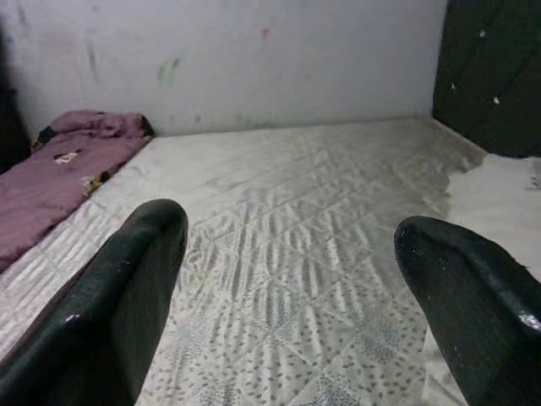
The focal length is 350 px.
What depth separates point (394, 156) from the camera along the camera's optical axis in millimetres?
1123

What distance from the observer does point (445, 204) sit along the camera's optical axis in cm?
84.7

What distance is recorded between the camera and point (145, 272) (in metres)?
0.073

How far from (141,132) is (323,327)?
118.3cm

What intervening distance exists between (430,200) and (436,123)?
63.7 centimetres

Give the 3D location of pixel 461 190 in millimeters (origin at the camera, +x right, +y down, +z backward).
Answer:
(415, -27, -747)

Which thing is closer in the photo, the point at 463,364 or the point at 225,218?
the point at 463,364

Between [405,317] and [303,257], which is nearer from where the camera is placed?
[405,317]

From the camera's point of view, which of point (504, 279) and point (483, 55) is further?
point (483, 55)

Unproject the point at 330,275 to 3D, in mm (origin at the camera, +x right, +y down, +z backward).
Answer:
(109, 137, -651)

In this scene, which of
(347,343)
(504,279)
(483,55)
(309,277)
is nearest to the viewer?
(504,279)

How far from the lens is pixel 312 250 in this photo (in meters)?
0.724

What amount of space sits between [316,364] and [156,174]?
0.867 m

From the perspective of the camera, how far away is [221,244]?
77.1 centimetres

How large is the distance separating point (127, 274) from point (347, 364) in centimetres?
49.1

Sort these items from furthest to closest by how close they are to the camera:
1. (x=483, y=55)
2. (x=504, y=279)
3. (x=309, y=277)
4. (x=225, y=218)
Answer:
(x=483, y=55), (x=225, y=218), (x=309, y=277), (x=504, y=279)

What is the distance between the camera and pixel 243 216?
0.862 metres

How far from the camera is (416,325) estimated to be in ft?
1.763

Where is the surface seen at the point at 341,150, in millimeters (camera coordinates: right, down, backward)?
(244, -183, -1204)

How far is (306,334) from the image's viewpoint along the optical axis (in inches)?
21.17

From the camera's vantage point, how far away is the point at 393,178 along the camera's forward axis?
3.231 feet

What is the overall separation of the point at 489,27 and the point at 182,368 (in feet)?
4.037

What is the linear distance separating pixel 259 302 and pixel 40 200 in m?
0.788
